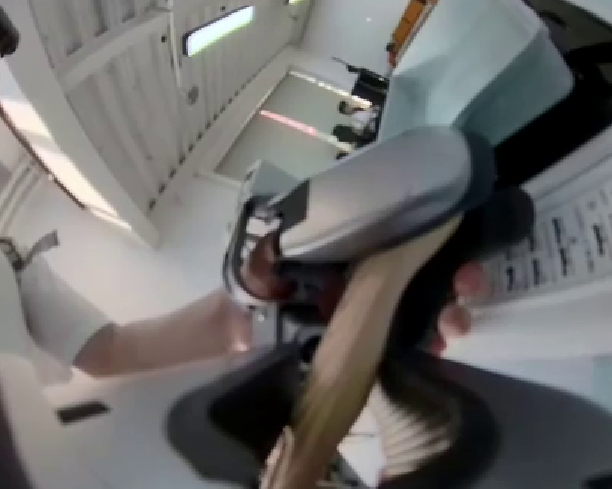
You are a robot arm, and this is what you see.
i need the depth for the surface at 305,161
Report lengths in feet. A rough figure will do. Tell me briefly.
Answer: The range from the camera to the surface at 305,161 is 12 feet.
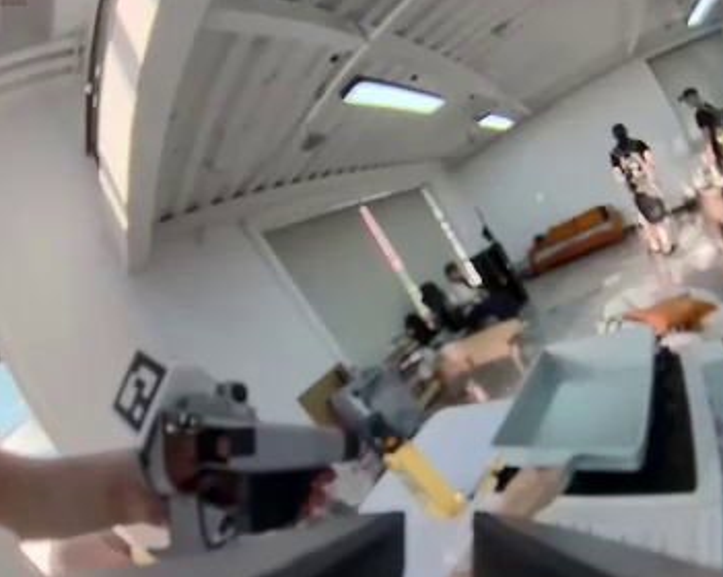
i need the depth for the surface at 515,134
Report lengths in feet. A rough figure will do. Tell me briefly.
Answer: The range from the camera to the surface at 515,134 is 15 feet.
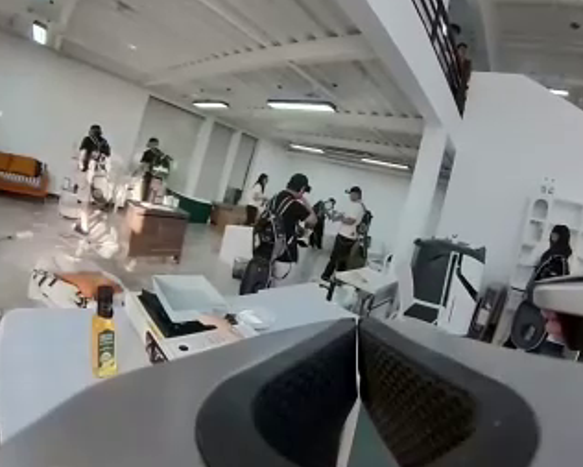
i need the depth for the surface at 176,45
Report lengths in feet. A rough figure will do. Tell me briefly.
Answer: The range from the camera to the surface at 176,45 is 11 feet.
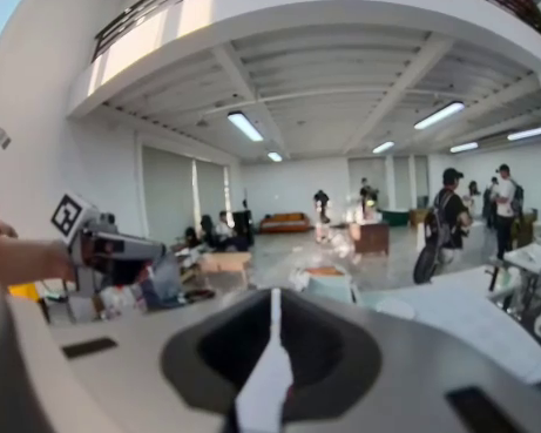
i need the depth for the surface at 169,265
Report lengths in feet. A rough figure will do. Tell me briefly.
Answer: The range from the camera to the surface at 169,265 is 8 feet.
